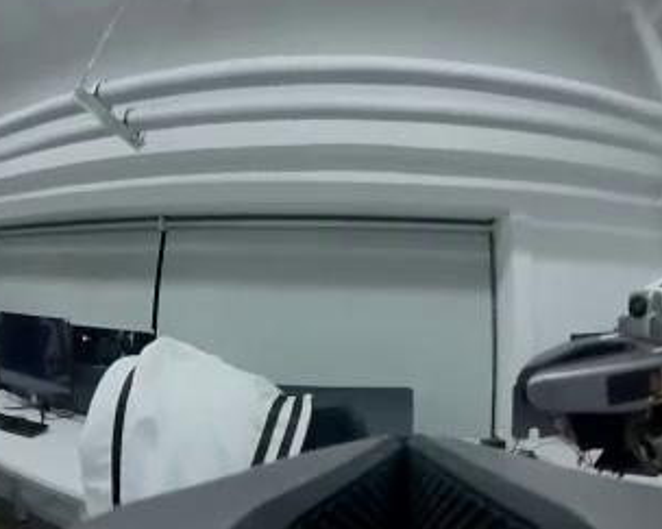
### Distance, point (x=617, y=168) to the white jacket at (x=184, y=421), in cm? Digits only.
184.7

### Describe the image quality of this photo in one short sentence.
The photo is somewhat soft and muted in colour, with strong wide-angle distortion.

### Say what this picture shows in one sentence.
A wide-angle view of an office or lab shows a white garment with dark stripes, monitors on a white desk, pale window blinds, overhead pipes and a grey device at the right.

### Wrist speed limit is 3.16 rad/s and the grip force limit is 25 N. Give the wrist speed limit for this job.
3.16 rad/s

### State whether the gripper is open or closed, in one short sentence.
It can't be determined, because no gripper jaws are clearly visible.

